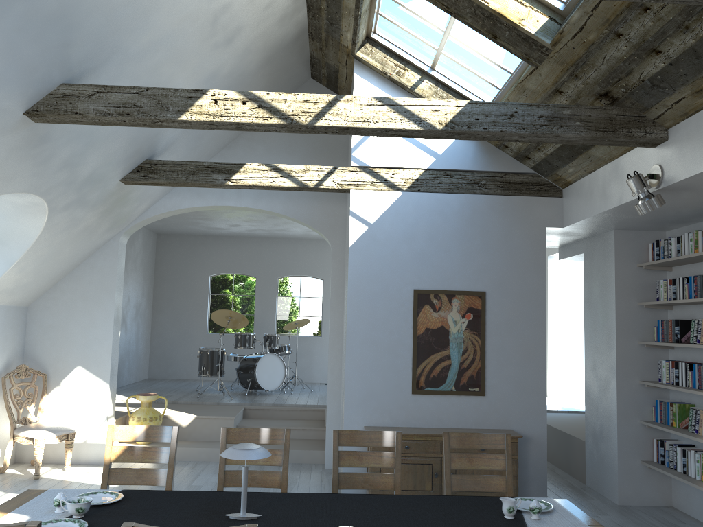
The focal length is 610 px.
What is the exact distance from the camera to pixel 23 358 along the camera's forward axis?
23.6ft

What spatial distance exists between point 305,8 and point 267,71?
2.83 feet

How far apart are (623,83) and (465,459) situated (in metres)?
2.80

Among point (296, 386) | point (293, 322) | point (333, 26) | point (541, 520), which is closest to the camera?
point (541, 520)

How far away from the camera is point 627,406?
6.15 metres

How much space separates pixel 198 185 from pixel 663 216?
4498 mm

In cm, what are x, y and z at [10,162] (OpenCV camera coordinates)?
(-257, -76, 459)

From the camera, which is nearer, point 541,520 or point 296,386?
point 541,520

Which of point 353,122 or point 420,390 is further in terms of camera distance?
point 420,390

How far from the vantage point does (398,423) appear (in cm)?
604

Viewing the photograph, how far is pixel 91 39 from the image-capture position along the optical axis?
4087 millimetres

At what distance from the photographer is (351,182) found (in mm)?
6276

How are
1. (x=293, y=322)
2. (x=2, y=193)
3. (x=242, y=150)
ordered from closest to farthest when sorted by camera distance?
(x=2, y=193) → (x=242, y=150) → (x=293, y=322)

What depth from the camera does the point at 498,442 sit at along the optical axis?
162 inches

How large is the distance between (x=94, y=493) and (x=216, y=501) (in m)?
0.67

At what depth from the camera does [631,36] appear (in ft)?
12.3

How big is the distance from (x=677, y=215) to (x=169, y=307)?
9.69m

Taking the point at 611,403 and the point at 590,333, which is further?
the point at 590,333

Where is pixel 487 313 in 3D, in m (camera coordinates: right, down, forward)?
(1.38, 0.51, 6.18)

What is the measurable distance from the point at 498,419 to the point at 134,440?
357 centimetres

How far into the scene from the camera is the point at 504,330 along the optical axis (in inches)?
243

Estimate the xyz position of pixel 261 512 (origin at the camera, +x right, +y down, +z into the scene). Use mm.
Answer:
(-456, 1271, 3100)

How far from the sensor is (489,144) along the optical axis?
6359 mm
